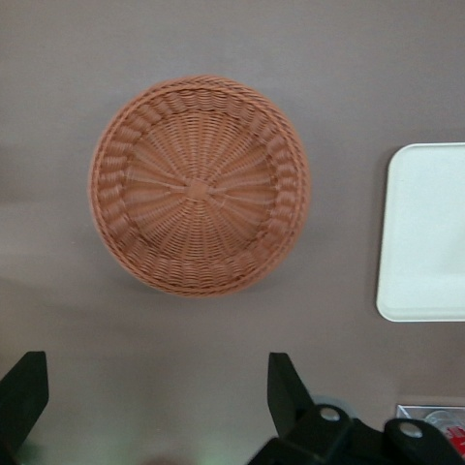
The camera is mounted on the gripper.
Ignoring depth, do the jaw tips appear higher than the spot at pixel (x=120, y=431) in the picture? Yes.
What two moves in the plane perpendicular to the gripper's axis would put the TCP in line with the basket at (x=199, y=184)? Right by 0.029 m, then up by 0.065 m.
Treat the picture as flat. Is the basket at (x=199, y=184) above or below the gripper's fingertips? Above.
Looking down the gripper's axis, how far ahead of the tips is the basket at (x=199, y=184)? Around 0.386 m.
